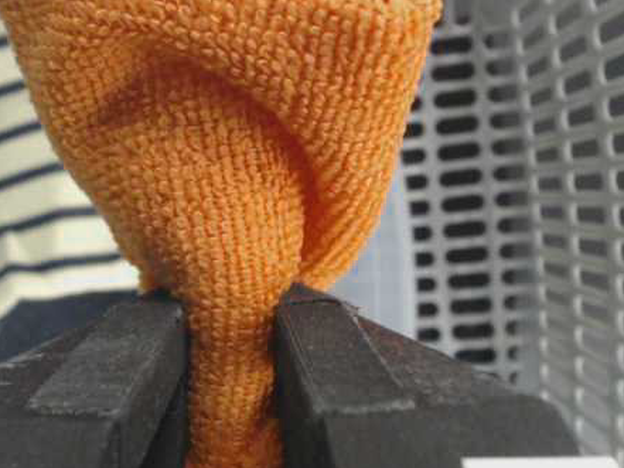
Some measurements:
> What's the distance from my viewpoint to the spot located at x=29, y=218, in m?
0.373 m.
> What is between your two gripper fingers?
A folded orange terry cloth is between my gripper fingers.
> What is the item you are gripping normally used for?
It is normally used for wiping or drying things.
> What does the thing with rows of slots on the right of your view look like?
A light grey plastic basket
> Is point x=7, y=150 or point x=433, y=283 the nearer one?
Point x=7, y=150.
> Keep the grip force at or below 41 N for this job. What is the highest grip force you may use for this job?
The highest grip force I may use is 41 N.
